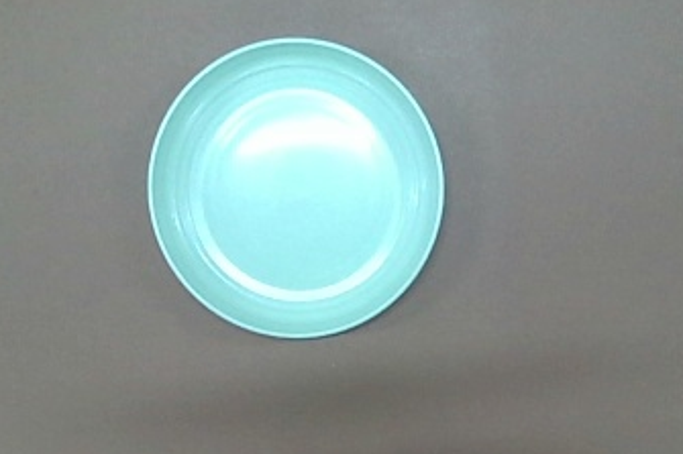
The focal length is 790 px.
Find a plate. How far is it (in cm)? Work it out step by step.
Location: (294, 169)
Edge pixels: (296, 39), (296, 336)
Span in the image = 336 - 39 = 297 px
Physical span ≈ 19.5 cm
Depth = focal length * physical span / span in the image = 790 * 19.5 / 297 = 51.9 cm
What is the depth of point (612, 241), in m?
0.548
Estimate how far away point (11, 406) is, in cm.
57.4
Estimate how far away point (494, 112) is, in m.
0.537
